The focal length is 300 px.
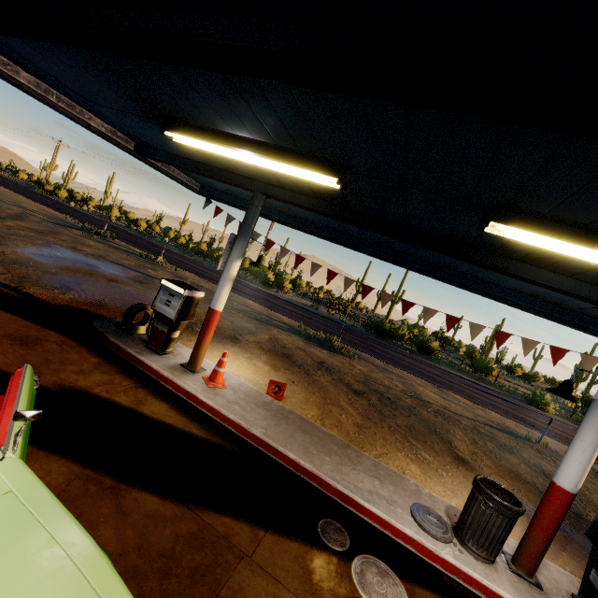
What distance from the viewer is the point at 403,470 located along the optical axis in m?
6.09

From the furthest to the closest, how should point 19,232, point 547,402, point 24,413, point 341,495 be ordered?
point 547,402 > point 19,232 > point 341,495 > point 24,413

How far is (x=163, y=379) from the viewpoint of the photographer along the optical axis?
223 inches

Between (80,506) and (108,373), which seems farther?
(108,373)

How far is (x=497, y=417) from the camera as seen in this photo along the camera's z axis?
42.3 feet

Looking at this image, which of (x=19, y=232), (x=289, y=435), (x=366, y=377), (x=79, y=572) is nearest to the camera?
(x=79, y=572)

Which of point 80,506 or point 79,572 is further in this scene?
point 80,506

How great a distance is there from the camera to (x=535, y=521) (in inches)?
166

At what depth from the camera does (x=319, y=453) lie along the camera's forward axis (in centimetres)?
512

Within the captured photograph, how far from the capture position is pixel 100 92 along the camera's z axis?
457 cm

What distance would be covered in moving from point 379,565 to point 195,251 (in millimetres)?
35714

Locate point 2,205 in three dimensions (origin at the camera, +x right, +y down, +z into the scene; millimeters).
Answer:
(-18138, -5741, 18281)

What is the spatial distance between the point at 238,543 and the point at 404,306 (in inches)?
217

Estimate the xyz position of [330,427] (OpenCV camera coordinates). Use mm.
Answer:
(695, 2852, 6637)

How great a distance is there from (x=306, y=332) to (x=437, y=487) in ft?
32.2

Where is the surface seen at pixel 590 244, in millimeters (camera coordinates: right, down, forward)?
(2698, -507, 2771)

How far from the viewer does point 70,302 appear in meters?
7.74

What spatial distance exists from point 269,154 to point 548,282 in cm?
427

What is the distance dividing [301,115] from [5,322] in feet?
21.3

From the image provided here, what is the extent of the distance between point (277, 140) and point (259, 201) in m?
2.35

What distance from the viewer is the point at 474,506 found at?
4.28m

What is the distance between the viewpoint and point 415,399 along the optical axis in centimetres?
1091

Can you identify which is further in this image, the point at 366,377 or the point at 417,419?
the point at 366,377
